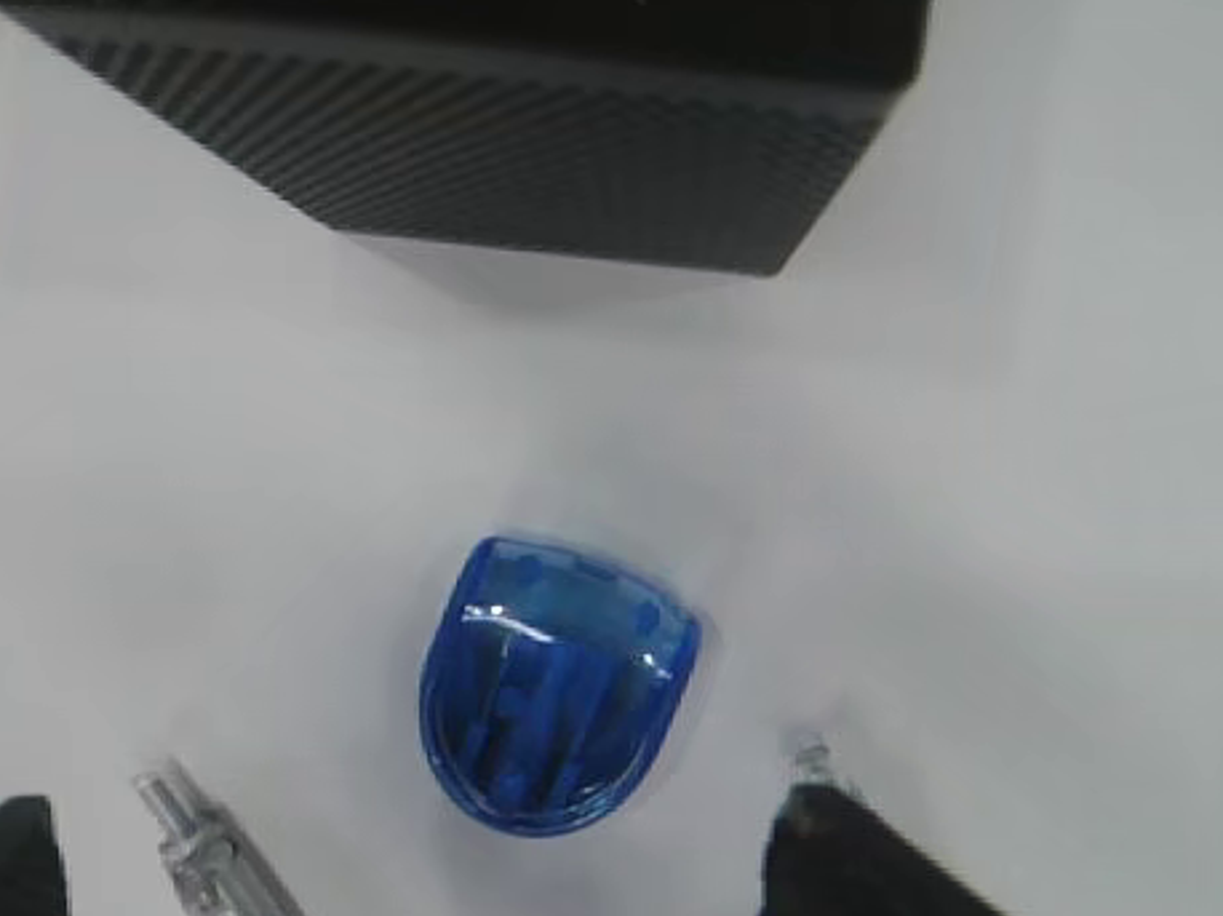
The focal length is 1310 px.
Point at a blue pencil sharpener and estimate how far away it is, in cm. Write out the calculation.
Pixel: (559, 663)
Edge pixels: (495, 825), (600, 562)
Span in pixels = sqrt((600 - 495)^2 + (825 - 562)^2) = 283 px
Real span ≈ 4.1 cm
Depth = focal length * real span / span in pixels = 1310 * 4.1 / 283 = 19.0 cm
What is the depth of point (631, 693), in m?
0.19
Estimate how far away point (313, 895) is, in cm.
21.3
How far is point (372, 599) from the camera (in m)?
0.21
